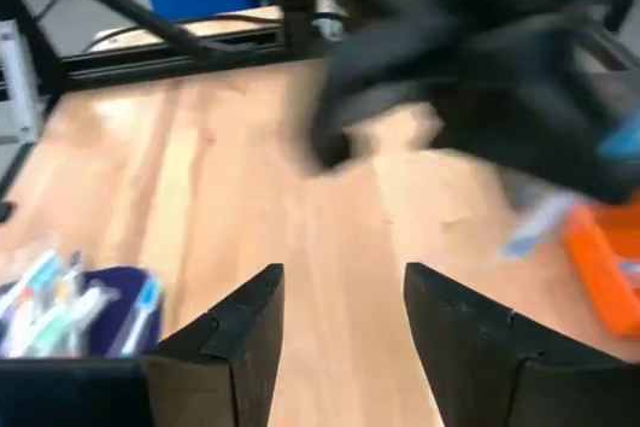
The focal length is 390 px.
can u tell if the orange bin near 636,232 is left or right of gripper I'd say right.
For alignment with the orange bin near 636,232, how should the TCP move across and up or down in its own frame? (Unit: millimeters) The gripper should go 264 mm right and 73 mm down.
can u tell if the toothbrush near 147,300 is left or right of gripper I'd say left.
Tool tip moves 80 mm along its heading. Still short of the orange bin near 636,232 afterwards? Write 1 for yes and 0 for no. 1
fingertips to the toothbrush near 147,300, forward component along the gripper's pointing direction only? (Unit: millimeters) Close to 180 mm.
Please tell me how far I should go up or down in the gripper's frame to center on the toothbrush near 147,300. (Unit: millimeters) For the arm to point straight at the toothbrush near 147,300, its up/down shift in the end effector's frame is 127 mm down.
